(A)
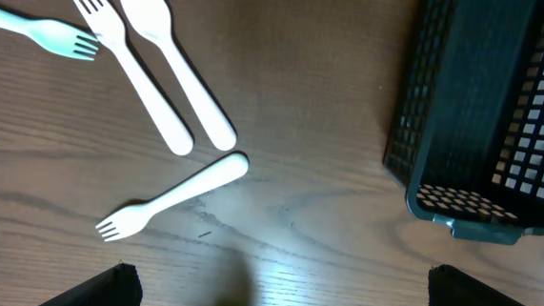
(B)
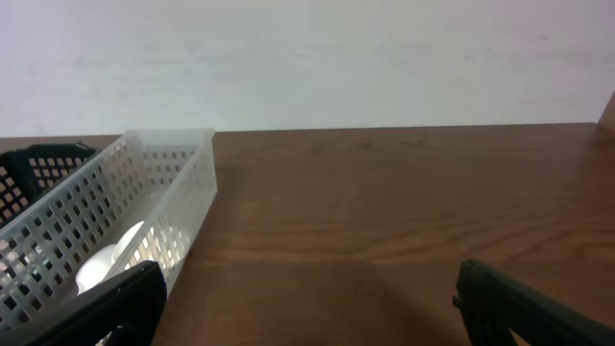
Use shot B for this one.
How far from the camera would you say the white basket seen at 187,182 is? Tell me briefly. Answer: Somewhere near 33.2 cm.
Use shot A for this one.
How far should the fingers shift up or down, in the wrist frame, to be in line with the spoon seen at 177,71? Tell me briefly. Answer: Around 3.2 cm up, I think.
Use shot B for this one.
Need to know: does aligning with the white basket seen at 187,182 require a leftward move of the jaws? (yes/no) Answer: yes
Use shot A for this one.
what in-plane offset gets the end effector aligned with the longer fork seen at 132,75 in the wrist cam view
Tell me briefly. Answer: Correction is 12.7 cm to the left and 3.0 cm up.
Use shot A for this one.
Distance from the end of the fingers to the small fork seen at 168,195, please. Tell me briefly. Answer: roughly 22.5 cm
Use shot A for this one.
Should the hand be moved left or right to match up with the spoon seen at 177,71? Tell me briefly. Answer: That's left.
